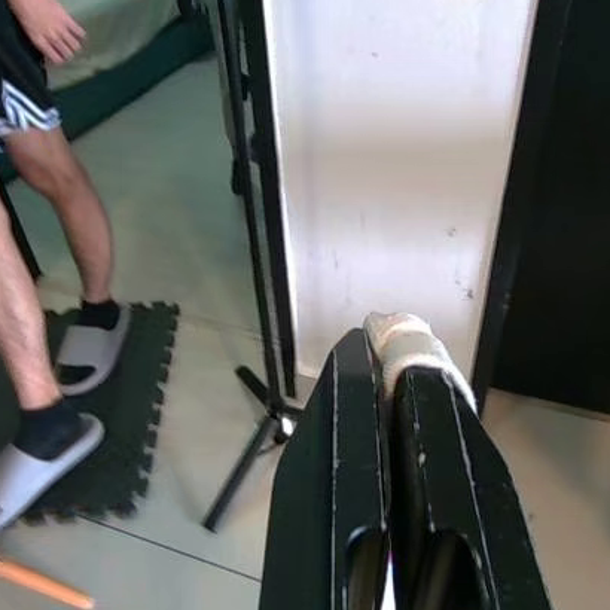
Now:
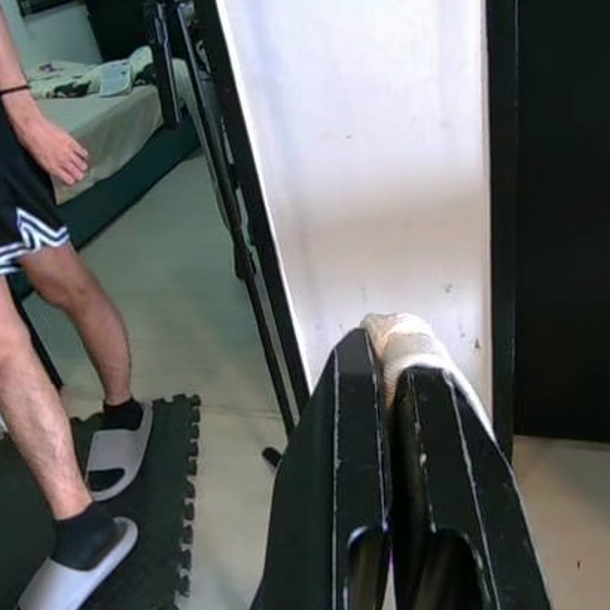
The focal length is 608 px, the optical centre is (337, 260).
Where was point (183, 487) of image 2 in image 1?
[153, 392]
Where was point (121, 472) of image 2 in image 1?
[91, 369]
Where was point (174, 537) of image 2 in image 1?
[138, 440]
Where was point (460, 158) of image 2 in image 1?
[490, 92]
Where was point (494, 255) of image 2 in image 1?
[506, 204]
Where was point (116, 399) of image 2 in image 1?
[95, 297]
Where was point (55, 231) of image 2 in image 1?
[44, 112]
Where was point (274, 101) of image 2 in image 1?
[300, 4]
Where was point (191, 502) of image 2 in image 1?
[158, 407]
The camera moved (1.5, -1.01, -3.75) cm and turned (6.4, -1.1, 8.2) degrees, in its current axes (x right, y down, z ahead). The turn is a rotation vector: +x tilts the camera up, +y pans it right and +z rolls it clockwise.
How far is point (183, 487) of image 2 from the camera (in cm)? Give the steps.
In image 1: (153, 392)
Lens distortion: small
Corrected for the turn = (153, 392) rotated by (-6.4, 1.1, -8.2) degrees = (186, 489)
Shift in x = 186 - 183 = 3 px, too small to triangulate
Depth by eye ≈ 119.1 cm
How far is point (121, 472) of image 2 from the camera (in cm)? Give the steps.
In image 1: (91, 369)
Lens distortion: small
Corrected for the turn = (91, 369) rotated by (-6.4, 1.1, -8.2) degrees = (121, 474)
Shift in y = 474 - 472 = 2 px, too small to triangulate
Depth by eye ≈ 122.9 cm
